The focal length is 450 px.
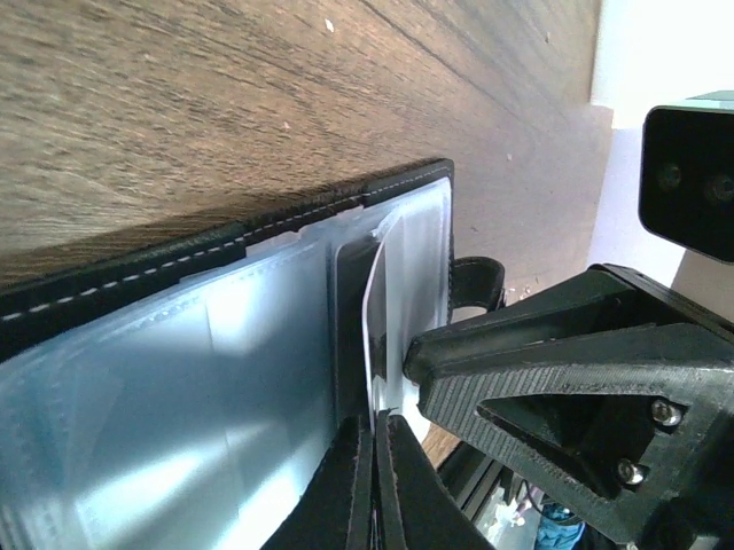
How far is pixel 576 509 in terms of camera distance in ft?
0.425

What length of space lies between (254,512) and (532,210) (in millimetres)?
257

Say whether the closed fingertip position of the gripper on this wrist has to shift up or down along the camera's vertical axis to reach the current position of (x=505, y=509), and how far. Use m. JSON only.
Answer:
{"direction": "down", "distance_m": 0.173}

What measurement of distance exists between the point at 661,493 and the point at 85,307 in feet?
0.479

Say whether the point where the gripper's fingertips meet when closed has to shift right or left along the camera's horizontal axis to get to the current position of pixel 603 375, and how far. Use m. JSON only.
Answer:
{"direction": "right", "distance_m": 0.059}

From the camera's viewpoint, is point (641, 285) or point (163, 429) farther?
point (641, 285)

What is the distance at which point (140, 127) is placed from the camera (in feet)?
0.216

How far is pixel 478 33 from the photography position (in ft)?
0.538

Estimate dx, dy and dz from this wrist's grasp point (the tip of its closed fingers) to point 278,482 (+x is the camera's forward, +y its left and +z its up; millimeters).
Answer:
(2, 21, -10)

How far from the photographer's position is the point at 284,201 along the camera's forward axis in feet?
0.311

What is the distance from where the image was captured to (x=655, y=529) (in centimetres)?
12.8

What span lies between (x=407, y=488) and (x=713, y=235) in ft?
0.414

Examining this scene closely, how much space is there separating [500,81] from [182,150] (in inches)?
6.39

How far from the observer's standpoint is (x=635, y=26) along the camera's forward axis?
32.7 centimetres

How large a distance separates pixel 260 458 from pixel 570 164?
0.374 m

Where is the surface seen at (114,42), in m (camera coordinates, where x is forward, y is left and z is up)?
(0.060, 0.035, 0.032)

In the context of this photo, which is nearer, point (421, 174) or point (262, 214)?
point (262, 214)

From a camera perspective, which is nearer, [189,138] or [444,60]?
[189,138]

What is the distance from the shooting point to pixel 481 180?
0.197 meters

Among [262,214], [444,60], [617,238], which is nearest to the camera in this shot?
[262,214]

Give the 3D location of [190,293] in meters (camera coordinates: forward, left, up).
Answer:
(0.071, 0.029, -0.002)

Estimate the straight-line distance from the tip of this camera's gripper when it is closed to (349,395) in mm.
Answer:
20

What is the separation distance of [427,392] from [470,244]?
97 mm

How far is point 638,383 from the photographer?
0.372 feet

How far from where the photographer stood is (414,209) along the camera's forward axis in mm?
129

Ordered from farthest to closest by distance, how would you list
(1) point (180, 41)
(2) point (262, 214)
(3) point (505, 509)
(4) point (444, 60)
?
(3) point (505, 509), (4) point (444, 60), (2) point (262, 214), (1) point (180, 41)

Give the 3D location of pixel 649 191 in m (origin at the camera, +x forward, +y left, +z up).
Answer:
(0.148, -0.093, 0.029)
